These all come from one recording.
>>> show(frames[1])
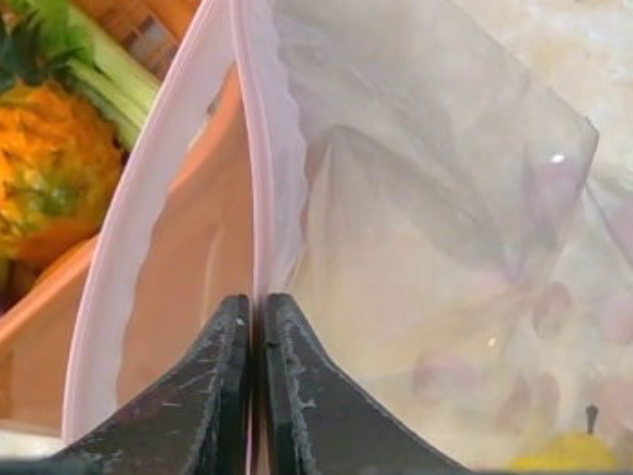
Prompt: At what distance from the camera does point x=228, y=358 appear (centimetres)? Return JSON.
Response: {"answer_cm": 10.9}

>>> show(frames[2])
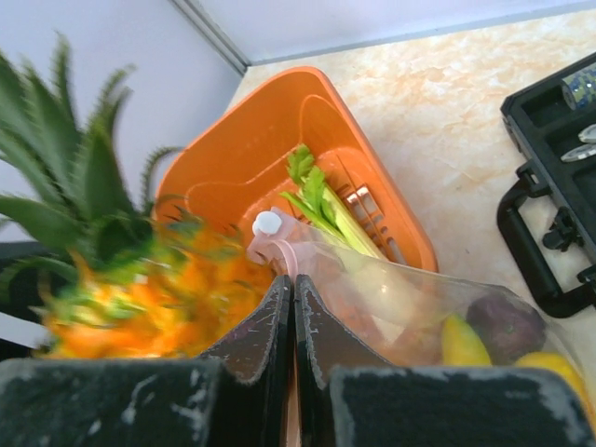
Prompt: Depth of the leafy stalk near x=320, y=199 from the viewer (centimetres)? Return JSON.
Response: {"answer_cm": 53.0}

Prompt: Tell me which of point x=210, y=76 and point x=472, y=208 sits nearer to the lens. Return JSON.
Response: {"answer": "point x=472, y=208"}

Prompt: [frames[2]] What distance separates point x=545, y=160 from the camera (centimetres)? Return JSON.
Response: {"answer_cm": 38.4}

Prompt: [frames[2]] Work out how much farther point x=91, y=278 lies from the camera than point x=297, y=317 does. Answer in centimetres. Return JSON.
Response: {"answer_cm": 4.6}

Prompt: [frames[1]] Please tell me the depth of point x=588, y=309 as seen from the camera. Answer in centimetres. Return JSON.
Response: {"answer_cm": 37.2}

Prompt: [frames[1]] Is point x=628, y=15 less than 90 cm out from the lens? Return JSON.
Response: {"answer": true}

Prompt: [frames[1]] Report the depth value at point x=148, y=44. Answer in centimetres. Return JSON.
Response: {"answer_cm": 55.5}

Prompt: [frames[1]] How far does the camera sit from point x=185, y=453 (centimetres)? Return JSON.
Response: {"answer_cm": 7.8}

